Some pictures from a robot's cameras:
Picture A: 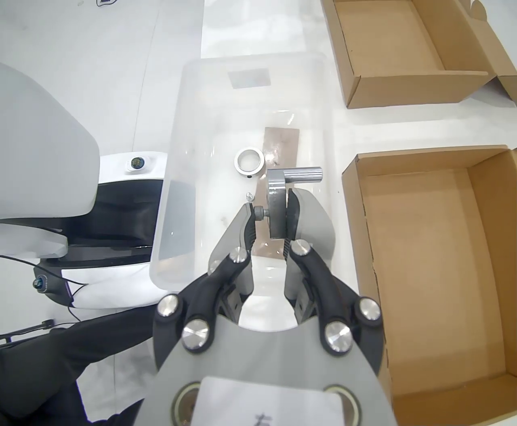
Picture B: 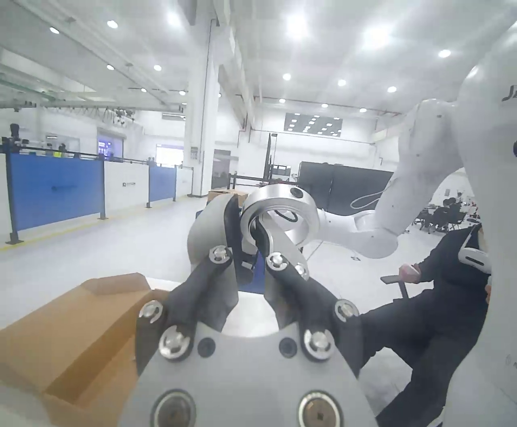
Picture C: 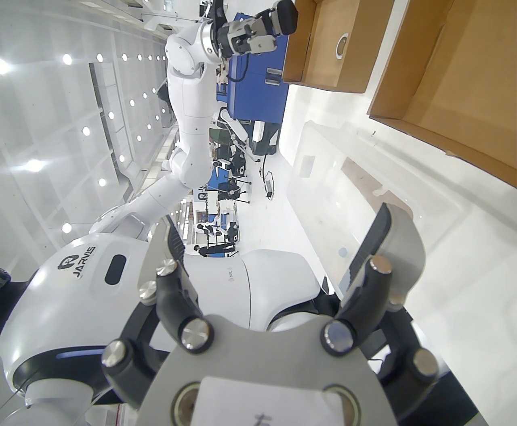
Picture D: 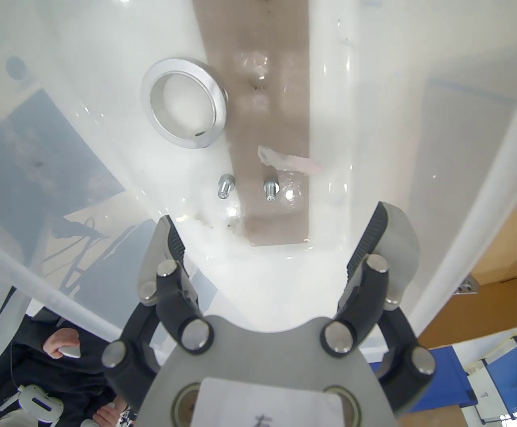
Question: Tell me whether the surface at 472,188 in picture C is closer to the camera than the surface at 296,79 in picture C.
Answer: Yes.

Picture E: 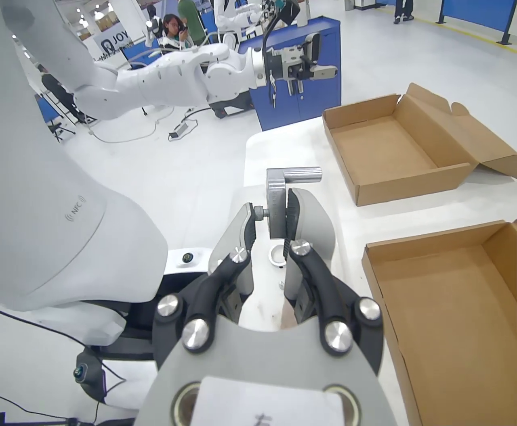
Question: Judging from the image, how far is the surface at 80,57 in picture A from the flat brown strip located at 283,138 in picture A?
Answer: 202.2 centimeters.

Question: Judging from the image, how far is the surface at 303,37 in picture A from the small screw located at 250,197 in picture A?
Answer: 34.5 centimeters.

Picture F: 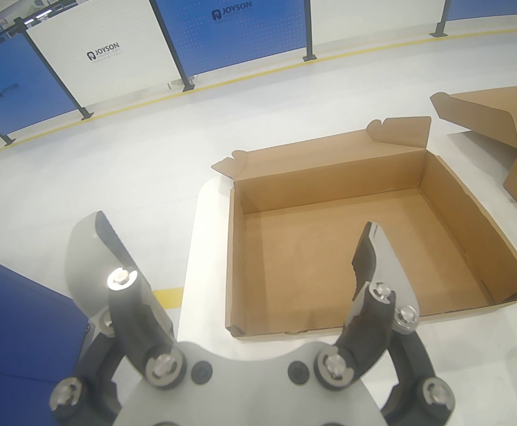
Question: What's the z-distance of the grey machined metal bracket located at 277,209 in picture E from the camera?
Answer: 12.9 centimeters.

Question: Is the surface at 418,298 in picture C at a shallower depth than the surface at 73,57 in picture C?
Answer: Yes.

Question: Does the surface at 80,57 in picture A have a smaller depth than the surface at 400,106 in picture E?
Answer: No.

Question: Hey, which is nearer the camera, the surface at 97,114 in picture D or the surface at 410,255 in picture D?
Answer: The surface at 410,255 in picture D.

